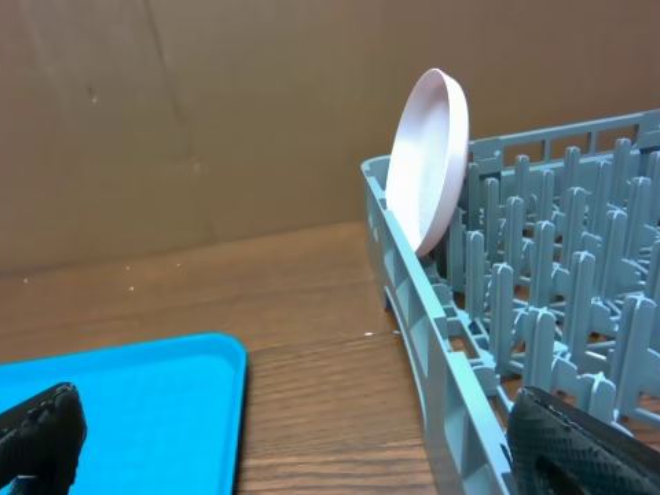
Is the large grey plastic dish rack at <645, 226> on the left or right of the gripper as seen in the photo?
right
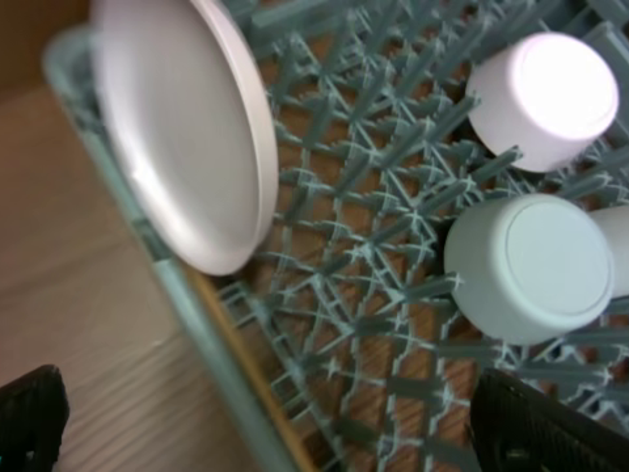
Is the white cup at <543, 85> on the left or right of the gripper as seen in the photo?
right
